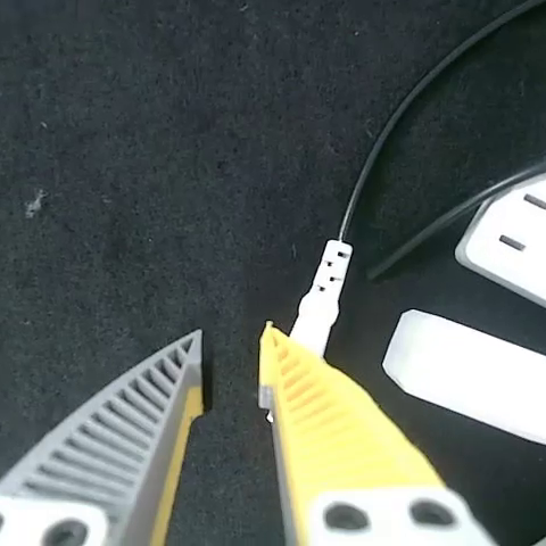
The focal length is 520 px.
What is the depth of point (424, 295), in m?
0.157
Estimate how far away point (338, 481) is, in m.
0.083
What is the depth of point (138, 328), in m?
0.165
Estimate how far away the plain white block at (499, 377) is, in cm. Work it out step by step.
Real span ≈ 2.1 cm
Edges: (483, 422), (513, 343)
Span in the image = √((513 − 483)² + (422 − 343)²) = 85 px
Depth = focal length × real span ÷ span in the image = 520 × 2.1 ÷ 85 = 12.8 cm
